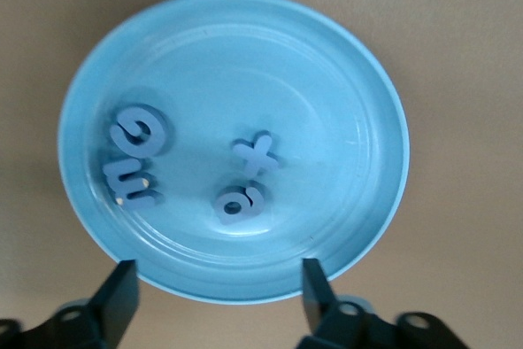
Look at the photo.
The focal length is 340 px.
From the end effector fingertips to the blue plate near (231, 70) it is 10.6 centimetres.
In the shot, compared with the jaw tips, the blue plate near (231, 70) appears higher.
